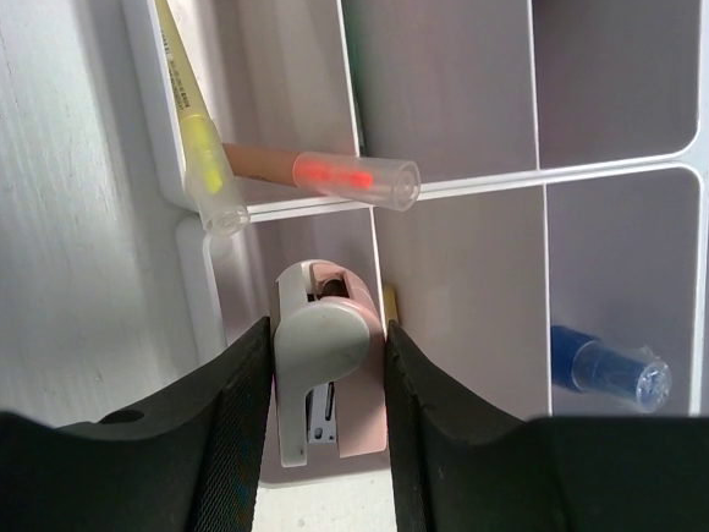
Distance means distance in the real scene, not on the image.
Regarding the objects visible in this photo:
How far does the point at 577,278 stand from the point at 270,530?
19.8 centimetres

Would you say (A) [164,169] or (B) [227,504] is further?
(A) [164,169]

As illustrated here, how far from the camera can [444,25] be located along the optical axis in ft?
0.554

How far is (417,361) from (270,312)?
0.047 meters

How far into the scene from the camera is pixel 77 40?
182 mm

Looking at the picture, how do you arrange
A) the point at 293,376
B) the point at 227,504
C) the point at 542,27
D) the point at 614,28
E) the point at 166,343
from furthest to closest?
the point at 166,343
the point at 542,27
the point at 614,28
the point at 293,376
the point at 227,504

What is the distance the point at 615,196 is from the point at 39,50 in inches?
8.62

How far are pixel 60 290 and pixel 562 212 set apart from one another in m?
0.204

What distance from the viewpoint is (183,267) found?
0.205 m

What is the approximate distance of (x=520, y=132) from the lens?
5.89 inches

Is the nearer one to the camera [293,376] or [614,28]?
[293,376]

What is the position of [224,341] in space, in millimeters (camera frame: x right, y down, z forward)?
(-43, 25, 156)

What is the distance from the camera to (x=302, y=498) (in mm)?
254

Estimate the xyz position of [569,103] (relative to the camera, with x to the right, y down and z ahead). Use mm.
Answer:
(80, -61, 181)

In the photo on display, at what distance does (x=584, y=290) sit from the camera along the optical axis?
0.639 feet

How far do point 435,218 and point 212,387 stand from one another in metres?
0.133

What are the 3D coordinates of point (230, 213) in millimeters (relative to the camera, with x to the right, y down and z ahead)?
(-35, -15, 136)

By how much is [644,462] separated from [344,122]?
0.127 meters

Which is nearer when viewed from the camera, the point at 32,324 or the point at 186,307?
the point at 32,324

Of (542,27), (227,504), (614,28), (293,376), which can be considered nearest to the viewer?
(227,504)

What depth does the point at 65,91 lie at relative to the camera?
7.18 inches

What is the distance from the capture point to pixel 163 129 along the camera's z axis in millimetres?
158

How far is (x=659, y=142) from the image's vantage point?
0.156 m
